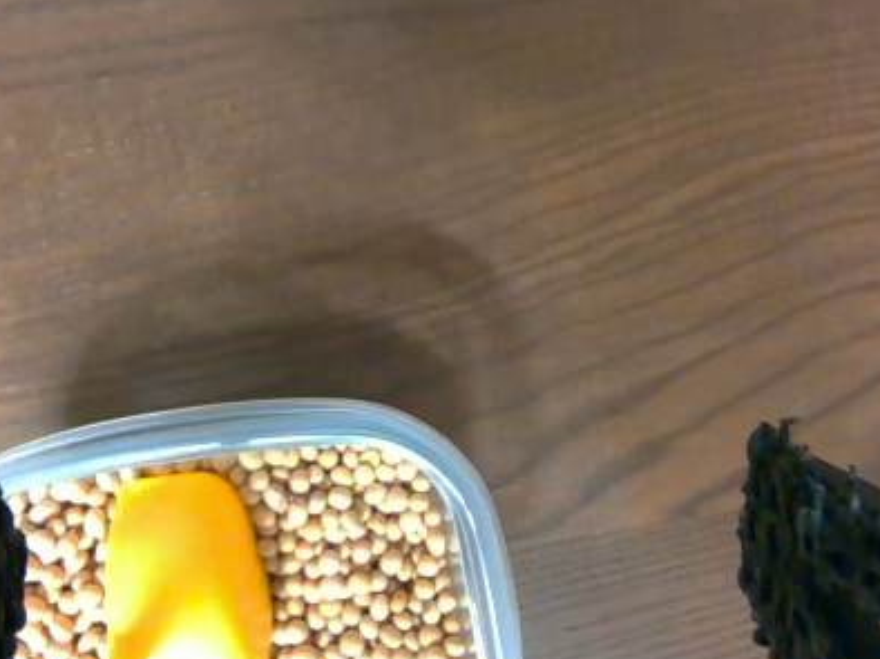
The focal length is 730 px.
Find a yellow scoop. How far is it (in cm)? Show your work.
Position in the image: (188, 586)
Edges: (106, 574), (264, 574)
Size in pixels = 264 − 106 = 158 px
Physical size ≈ 4.2 cm
Distance = focal length × physical size ÷ size in pixels = 730 × 4.2 ÷ 158 = 19.4 cm
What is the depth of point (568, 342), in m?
0.256
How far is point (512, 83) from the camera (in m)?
0.257
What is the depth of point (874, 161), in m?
0.255
